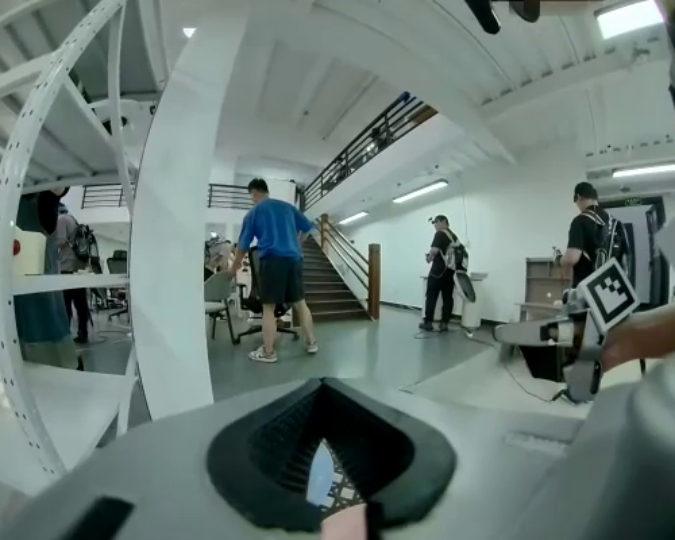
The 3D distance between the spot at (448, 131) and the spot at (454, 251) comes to 4.9 feet.
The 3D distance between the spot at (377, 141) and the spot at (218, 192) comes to 14.9 feet.
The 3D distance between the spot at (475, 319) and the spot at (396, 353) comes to 5.0 feet.
